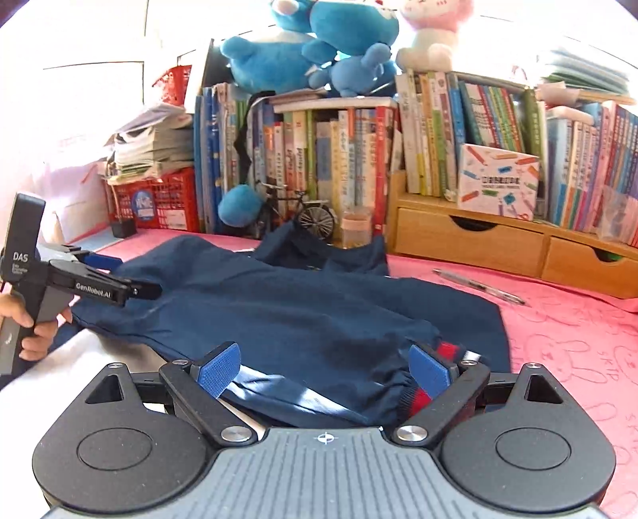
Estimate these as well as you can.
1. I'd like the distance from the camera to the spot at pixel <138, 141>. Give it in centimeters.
~48.1 centimeters
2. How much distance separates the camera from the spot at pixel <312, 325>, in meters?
~0.267 meters
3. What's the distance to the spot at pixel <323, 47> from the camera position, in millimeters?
~389 millimeters
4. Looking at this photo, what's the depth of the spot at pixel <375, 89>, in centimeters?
~41.7 centimeters
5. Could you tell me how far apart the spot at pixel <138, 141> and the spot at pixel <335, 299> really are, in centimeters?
~53.1 centimeters
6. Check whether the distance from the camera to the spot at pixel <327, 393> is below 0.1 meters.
no
